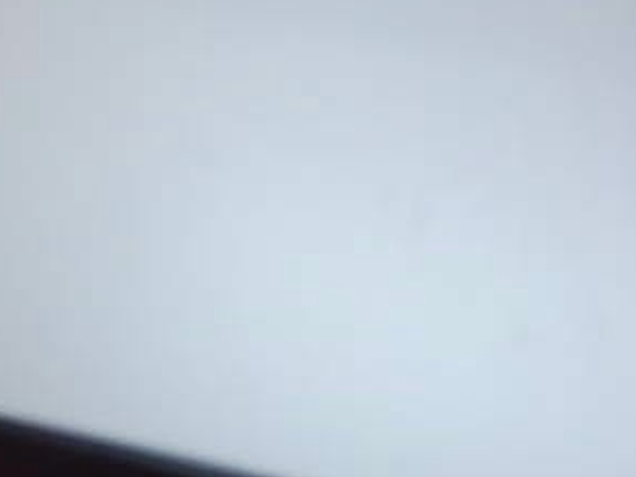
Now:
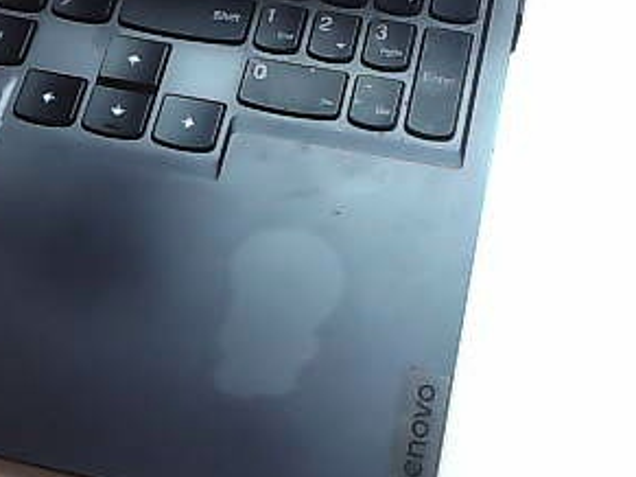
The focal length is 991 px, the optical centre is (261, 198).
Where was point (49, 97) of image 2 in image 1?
out of view
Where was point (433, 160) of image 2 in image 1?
out of view
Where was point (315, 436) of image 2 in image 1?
out of view
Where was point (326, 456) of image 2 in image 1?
out of view
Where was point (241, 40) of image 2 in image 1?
out of view
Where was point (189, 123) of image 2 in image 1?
out of view
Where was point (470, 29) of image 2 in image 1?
out of view
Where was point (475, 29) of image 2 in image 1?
out of view
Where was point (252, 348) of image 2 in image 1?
out of view
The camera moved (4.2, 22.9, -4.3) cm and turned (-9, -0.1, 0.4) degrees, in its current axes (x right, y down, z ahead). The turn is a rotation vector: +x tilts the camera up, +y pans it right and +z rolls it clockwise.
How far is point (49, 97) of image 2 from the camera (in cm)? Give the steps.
In image 1: out of view, so can't triangulate
Depth by eye ≈ 28.4 cm
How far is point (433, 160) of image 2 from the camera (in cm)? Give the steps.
In image 1: out of view, so can't triangulate
Depth by eye ≈ 26.2 cm
